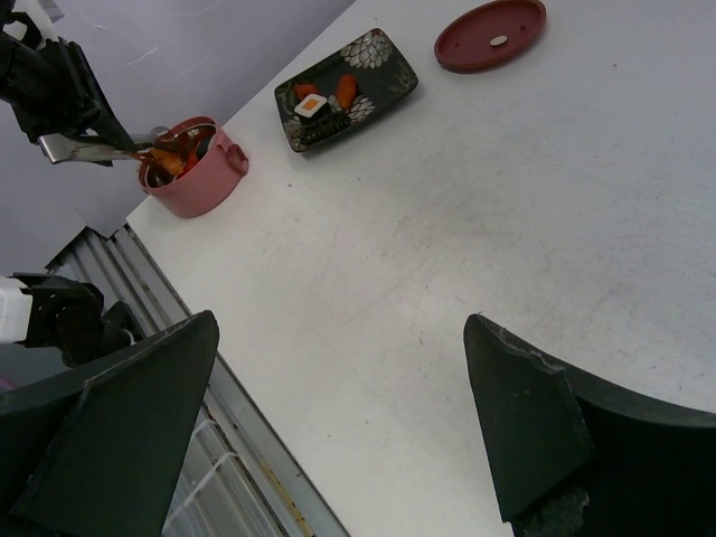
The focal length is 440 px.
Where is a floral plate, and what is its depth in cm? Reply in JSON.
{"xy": [371, 58], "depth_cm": 64.9}
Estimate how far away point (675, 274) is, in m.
0.347
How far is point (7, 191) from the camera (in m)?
0.649
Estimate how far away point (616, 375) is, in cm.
32.8
